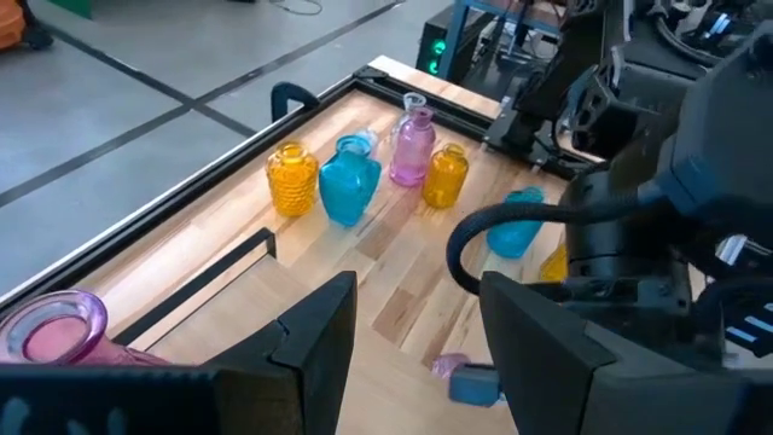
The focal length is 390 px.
To bring the amber vase @ x=294, y=164 and the gripper together by moving only the amber vase @ x=294, y=164, which way should it go in the camera view: right or left?
A: right
B: left

A: right

If you convert top-origin pixel y to y-up coordinates using y' = height - y, which has the smaller y', the pink vase @ x=52, y=331 or the amber vase @ x=294, y=164?
A: the pink vase
B: the amber vase

A: the pink vase

If this photo were flipped vertically, which side would the pink vase @ x=52, y=331 be on, left or right?
A: right
B: left

B: left

Would the pink vase @ x=52, y=331 need a longer hook than the small teal vase @ x=350, y=173 to pull it in to the camera?
A: no
B: yes

A: no

In pixel coordinates where y counts downward from the top row, which of the pink vase @ x=52, y=331 or the amber vase @ x=294, y=164 has the larger y value?
A: the pink vase
B: the amber vase

A: the pink vase

Assuming the small teal vase @ x=350, y=173 and the pink vase @ x=52, y=331 were identical in real size, which would cover fewer pixels, the small teal vase @ x=350, y=173 or the pink vase @ x=52, y=331?
A: the pink vase
B: the small teal vase

B: the small teal vase

